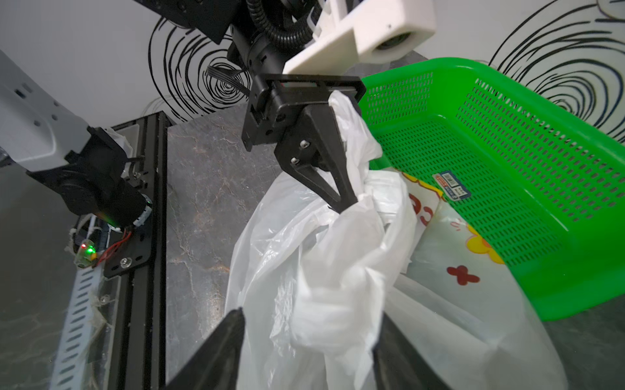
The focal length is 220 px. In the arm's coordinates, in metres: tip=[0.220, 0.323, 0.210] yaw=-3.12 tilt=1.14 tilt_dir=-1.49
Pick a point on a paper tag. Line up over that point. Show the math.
Paper tag: at (450, 184)
Where the gripper would land: (327, 356)
Error right in the picture ≈ 0.211 m
Error up in the picture ≈ 0.215 m
Picture right, in the arm's axes = (cos(yaw), sin(yaw)) = (cos(-3.12), sin(-3.12)) = (-1.000, -0.022)
Picture up, in the arm's axes = (-sin(yaw), cos(yaw)) = (0.022, -1.000)
Move = error right × picture right + error up × picture up = 0.211 × (-1.000, -0.022) + 0.215 × (0.022, -1.000) = (-0.206, -0.220) m
Goal = tip + move = (0.220, 0.323) + (-0.206, -0.220) = (0.014, 0.103) m
Distance to move = √((-0.206)² + (-0.220)²) = 0.301 m
Lined up already (within 0.02 m)? 0.301 ≥ 0.02, so no
